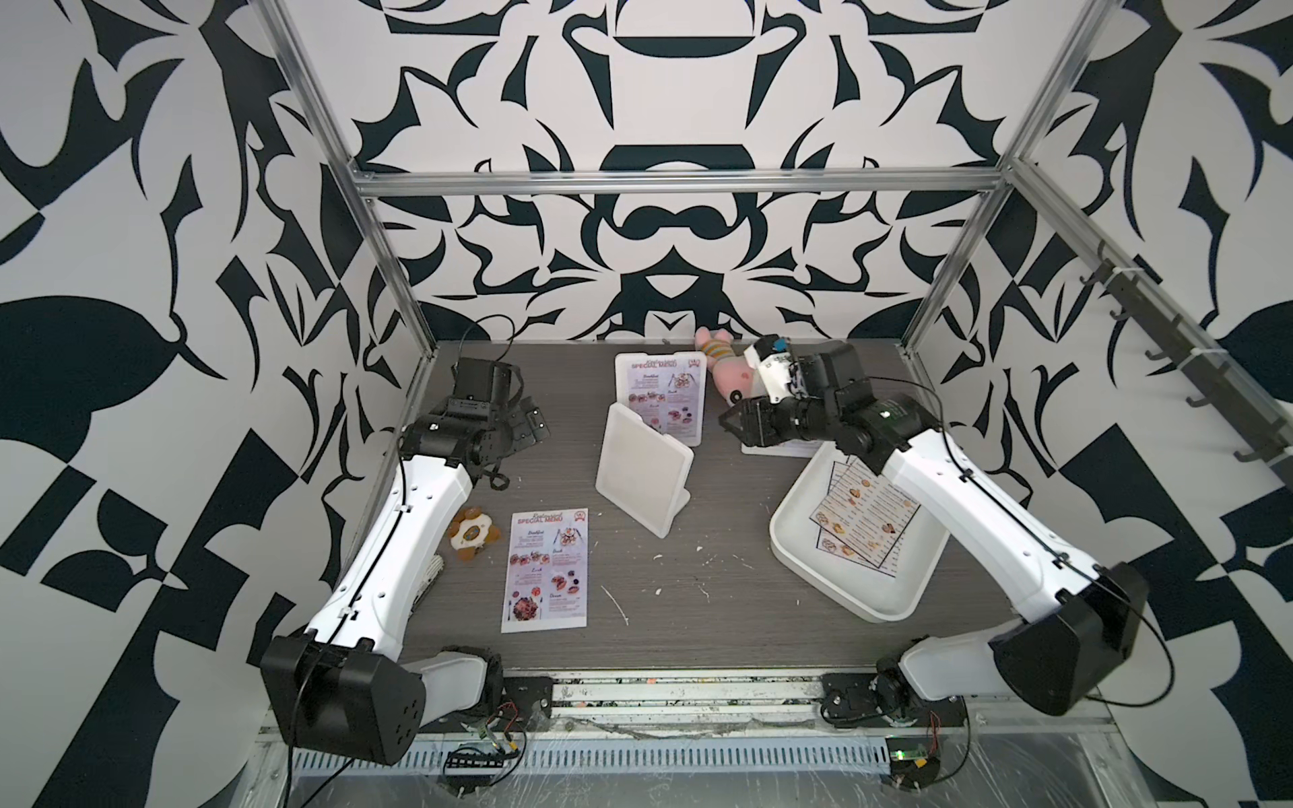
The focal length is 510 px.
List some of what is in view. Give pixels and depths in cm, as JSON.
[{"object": "pink special menu sheet", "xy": [545, 587], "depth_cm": 86.8}]
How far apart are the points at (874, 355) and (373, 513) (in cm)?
115.2
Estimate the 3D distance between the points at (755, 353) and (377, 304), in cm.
81.0
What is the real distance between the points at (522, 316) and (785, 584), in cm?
80.8
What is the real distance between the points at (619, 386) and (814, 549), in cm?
45.5
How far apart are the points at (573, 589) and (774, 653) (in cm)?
34.1
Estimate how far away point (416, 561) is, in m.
0.457
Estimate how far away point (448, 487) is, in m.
0.493
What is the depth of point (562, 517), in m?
0.944
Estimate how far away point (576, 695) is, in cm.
76.6
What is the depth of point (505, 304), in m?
1.182
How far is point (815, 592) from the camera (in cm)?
84.9
